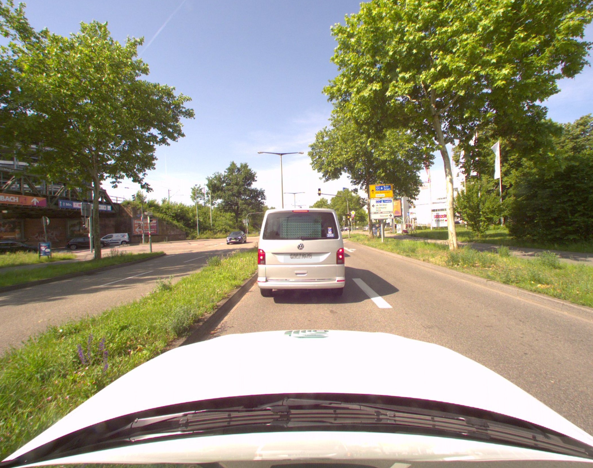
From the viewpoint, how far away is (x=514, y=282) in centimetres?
637

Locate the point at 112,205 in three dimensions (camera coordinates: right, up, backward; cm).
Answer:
(-2930, 450, -4431)

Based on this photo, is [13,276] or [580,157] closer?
[13,276]

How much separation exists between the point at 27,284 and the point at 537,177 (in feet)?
79.8

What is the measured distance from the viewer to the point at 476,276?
730 cm

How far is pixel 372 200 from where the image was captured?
2321 centimetres

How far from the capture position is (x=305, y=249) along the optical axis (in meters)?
5.76

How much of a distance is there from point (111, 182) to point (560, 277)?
23.4 metres

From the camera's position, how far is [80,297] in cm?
736

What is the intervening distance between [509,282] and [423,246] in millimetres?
10639

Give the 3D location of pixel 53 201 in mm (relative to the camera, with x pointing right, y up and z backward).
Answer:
(-29753, 3920, -34210)

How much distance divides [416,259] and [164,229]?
1829 inches

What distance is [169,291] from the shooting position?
231 inches

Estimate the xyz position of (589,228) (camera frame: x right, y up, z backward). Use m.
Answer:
(14.40, 0.25, -13.15)

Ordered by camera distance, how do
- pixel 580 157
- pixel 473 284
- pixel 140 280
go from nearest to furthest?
1. pixel 473 284
2. pixel 140 280
3. pixel 580 157

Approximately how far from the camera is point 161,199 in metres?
54.6

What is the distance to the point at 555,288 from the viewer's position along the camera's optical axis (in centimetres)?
541

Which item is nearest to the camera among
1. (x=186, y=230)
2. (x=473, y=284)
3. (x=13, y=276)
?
(x=473, y=284)

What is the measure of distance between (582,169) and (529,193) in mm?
2903

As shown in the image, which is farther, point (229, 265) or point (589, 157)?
point (589, 157)

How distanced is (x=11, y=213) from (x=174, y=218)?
2091 centimetres

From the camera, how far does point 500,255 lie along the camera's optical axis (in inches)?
454

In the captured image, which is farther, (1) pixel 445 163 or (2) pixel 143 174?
(2) pixel 143 174
